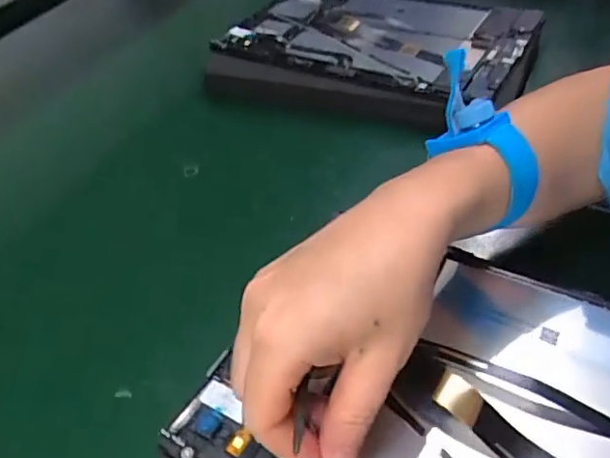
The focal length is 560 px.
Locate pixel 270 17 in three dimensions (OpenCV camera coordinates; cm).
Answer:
(-3.0, -18.9, 50.4)

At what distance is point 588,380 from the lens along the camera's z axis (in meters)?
0.461

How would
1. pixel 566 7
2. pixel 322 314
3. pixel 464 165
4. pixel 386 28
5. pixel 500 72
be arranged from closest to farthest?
pixel 322 314
pixel 464 165
pixel 500 72
pixel 386 28
pixel 566 7

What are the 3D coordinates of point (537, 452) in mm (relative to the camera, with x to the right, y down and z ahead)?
(86, 83, 207)

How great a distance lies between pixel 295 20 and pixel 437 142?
297mm

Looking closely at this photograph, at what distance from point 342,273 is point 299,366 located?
3.2cm

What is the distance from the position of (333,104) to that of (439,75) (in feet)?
0.261

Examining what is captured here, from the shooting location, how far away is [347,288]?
181 mm

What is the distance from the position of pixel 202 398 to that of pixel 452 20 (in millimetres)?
367

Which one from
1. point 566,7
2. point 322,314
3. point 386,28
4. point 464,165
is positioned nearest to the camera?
point 322,314

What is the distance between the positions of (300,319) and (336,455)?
0.054 meters

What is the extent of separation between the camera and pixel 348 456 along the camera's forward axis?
0.195 meters

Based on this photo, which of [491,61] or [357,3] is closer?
[491,61]

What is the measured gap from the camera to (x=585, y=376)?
0.463 m

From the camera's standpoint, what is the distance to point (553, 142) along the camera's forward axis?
0.803ft

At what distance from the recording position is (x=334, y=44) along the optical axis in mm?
453

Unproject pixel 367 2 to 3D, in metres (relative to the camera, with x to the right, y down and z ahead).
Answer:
(0.056, -0.203, 0.501)

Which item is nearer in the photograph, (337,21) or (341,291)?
(341,291)

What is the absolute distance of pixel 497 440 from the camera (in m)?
0.209

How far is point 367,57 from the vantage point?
0.433 meters

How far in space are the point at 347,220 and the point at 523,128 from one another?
0.316 feet

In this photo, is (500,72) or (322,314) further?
(500,72)

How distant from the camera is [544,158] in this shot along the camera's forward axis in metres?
0.243
